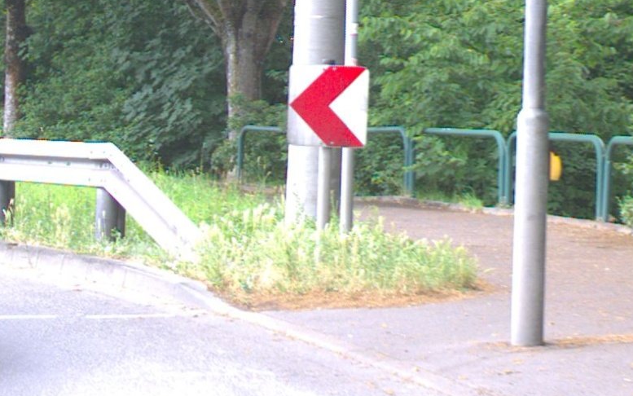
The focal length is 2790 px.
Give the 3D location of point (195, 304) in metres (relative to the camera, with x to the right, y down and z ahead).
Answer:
(-0.72, 0.63, 16.67)

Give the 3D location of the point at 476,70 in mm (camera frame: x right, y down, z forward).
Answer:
(1908, -1507, 33247)

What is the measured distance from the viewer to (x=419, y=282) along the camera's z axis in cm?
1666

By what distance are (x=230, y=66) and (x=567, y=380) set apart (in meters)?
29.7

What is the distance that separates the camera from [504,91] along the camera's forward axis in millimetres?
33052

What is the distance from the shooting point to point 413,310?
1602cm

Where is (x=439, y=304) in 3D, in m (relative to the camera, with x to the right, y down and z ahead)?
(0.71, 0.61, 16.20)

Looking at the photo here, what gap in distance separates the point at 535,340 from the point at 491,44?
19.5 meters

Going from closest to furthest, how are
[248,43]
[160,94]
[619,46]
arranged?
[619,46] → [248,43] → [160,94]

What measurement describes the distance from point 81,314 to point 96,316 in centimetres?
11

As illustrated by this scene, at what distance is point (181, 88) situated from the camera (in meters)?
43.1

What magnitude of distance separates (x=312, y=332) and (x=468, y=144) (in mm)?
17255

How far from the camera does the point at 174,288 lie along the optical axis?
17.2 meters

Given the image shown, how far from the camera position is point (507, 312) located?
52.2ft

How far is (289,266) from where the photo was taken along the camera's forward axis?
16.7 m

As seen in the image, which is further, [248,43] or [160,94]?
[160,94]

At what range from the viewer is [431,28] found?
32703 mm

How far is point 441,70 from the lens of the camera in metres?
34.6

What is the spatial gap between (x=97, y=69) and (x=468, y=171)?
14.9 m

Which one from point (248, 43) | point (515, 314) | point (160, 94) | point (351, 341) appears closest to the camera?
point (351, 341)

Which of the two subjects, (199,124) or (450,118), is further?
(199,124)

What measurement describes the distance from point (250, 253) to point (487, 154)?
1487 centimetres
